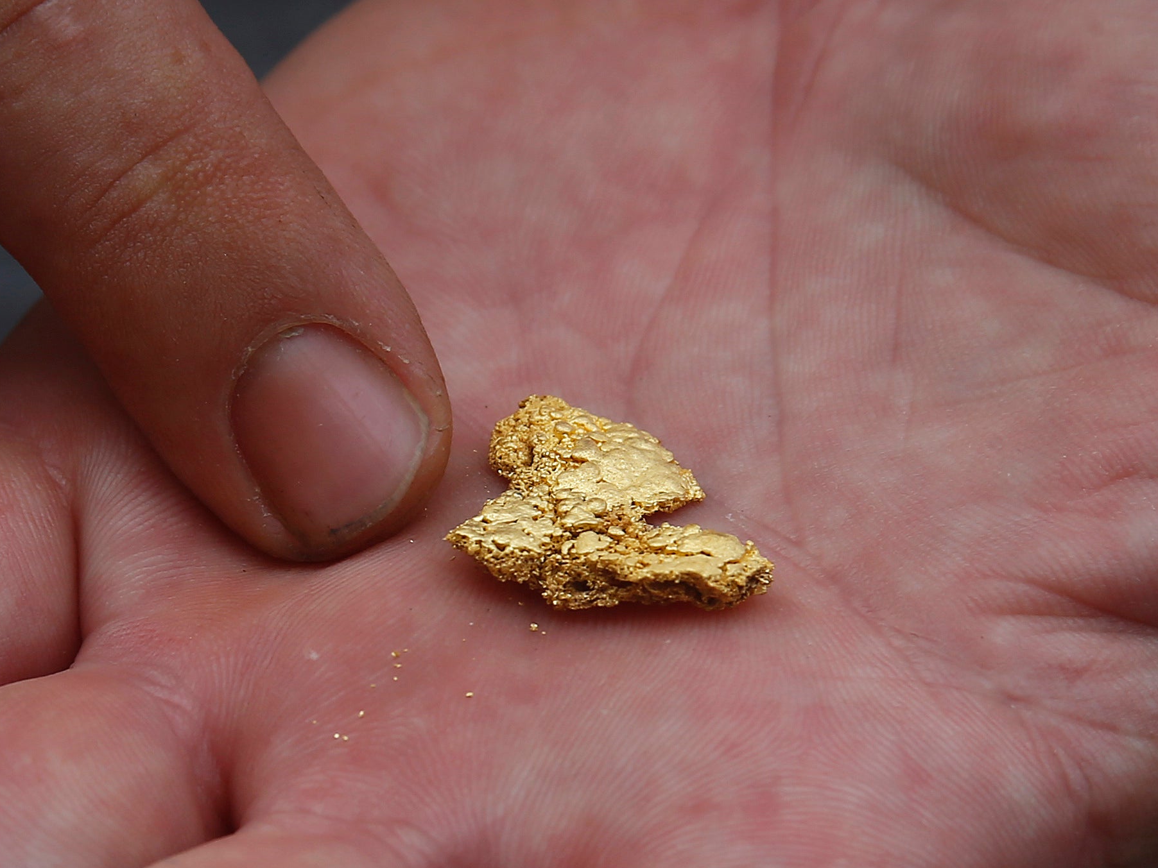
What's the camera's distance to the gold nugget at (599, 518)? Use cm. Leave out the unit.
20.6

I'm curious how long the gold nugget at (599, 518) is. Use cm. Leave out the unit.
2.0

